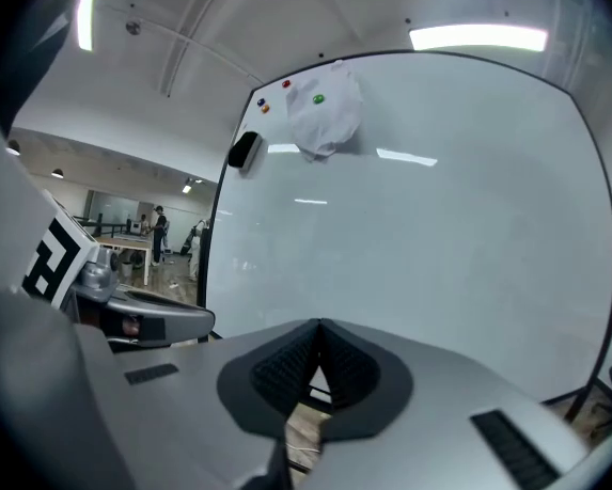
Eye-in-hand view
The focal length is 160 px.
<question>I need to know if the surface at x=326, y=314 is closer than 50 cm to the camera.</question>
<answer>yes</answer>
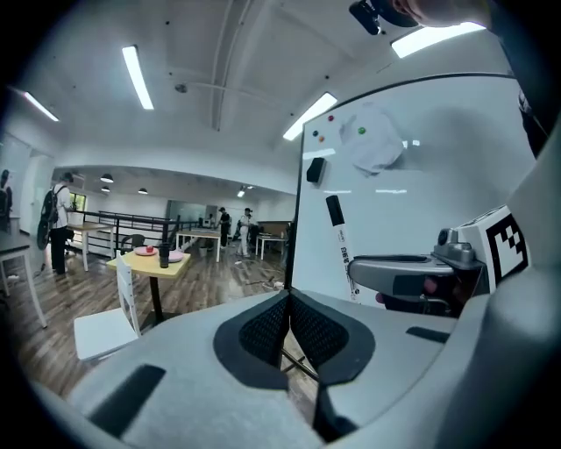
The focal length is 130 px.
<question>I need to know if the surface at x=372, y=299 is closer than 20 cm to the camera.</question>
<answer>no</answer>
